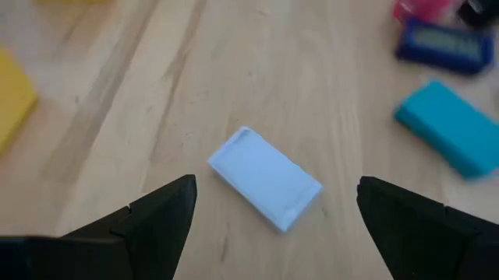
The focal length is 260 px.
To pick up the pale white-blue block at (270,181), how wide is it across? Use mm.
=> Measured across, the pale white-blue block at (270,181) comes to 37 millimeters.
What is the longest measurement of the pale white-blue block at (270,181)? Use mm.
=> The estimate for the length of the pale white-blue block at (270,181) is 66 millimeters.
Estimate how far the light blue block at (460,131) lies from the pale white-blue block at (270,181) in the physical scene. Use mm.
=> The straight-line distance between the pale white-blue block at (270,181) and the light blue block at (460,131) is 122 millimeters.
